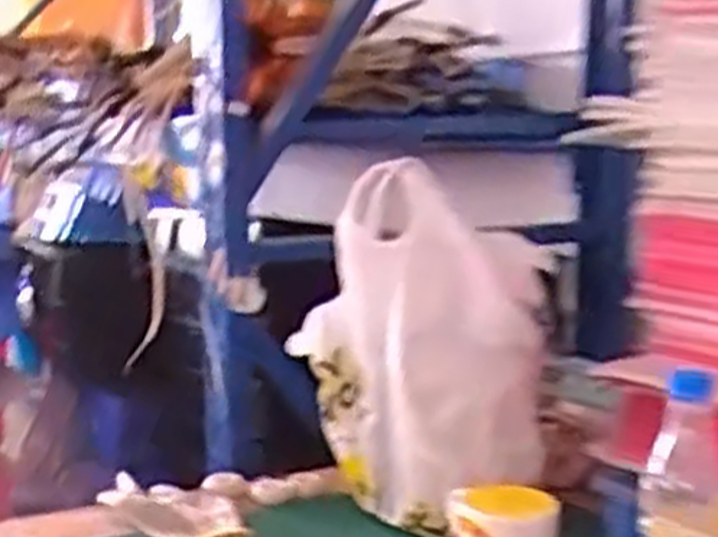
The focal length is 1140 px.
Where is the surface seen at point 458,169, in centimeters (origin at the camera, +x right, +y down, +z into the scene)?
(14.1, -14.0, 166.1)

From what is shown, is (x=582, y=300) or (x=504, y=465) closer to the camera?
(x=504, y=465)

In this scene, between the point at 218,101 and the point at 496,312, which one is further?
the point at 218,101

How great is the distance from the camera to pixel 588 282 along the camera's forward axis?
1.577 meters

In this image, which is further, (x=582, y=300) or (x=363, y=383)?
(x=582, y=300)

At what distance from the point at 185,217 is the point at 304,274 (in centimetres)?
50.6

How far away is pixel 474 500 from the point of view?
3.325 ft

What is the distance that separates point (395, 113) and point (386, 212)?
17.65 inches

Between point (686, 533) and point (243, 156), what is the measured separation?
698mm

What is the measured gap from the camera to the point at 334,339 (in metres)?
1.177

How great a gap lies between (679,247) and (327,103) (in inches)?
21.97

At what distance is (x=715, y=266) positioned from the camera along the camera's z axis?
1.173 m

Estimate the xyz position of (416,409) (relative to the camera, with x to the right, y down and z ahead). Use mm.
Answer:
(56, 136, 1104)

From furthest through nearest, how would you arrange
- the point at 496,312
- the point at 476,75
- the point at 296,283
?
1. the point at 476,75
2. the point at 296,283
3. the point at 496,312

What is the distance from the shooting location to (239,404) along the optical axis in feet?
4.675

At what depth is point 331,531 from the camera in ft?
3.824

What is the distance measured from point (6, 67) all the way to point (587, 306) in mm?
1176

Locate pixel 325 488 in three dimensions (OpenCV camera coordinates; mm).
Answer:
(-36, 241, 1237)

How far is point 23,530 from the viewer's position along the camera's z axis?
1.164m

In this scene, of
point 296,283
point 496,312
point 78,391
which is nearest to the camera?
point 496,312

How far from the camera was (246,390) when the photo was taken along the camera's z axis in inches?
55.51

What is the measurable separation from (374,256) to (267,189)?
0.890m

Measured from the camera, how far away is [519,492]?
3.352 feet
